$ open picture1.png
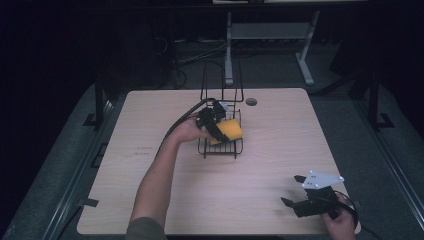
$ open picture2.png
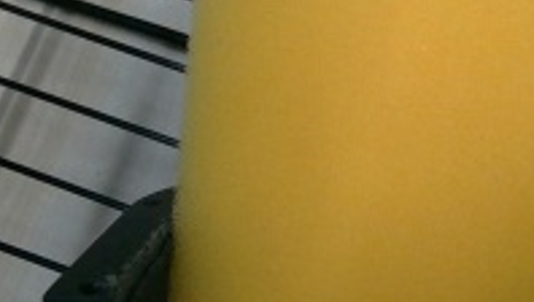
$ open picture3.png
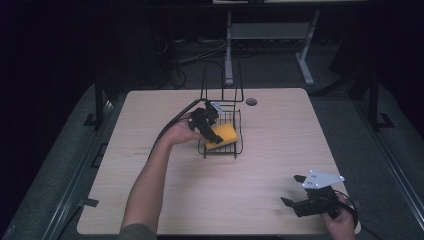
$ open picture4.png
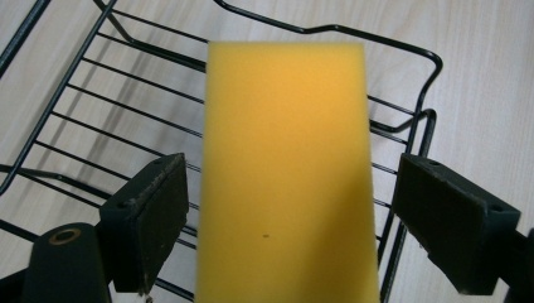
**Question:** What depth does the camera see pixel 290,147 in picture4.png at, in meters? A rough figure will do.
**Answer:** 0.11 m

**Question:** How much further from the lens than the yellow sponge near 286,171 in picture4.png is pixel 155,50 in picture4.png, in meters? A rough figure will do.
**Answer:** 0.09 m

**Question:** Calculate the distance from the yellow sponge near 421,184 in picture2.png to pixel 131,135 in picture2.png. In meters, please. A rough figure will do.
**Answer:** 0.12 m

